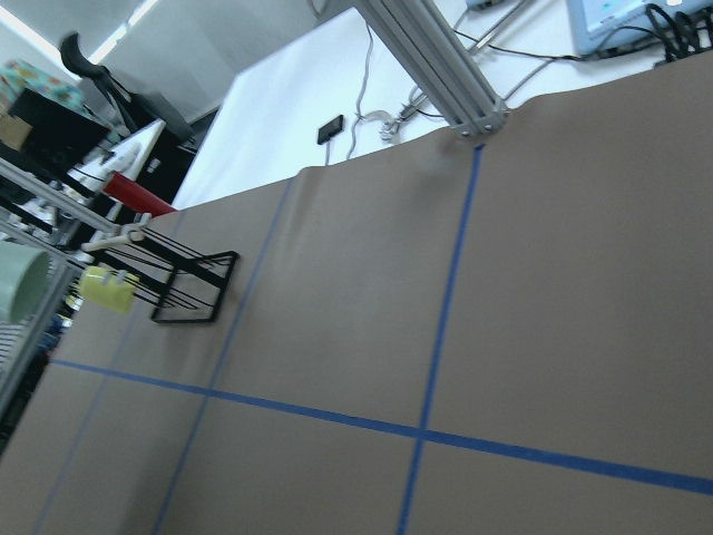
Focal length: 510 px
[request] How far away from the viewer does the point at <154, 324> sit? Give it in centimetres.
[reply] 101.5
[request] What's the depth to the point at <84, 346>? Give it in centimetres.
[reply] 121.9
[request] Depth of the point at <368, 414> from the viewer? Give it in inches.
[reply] 21.5
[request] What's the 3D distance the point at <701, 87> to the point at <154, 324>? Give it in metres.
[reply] 0.943
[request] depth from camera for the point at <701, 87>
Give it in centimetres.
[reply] 47.3
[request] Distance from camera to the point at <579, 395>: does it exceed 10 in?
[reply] Yes
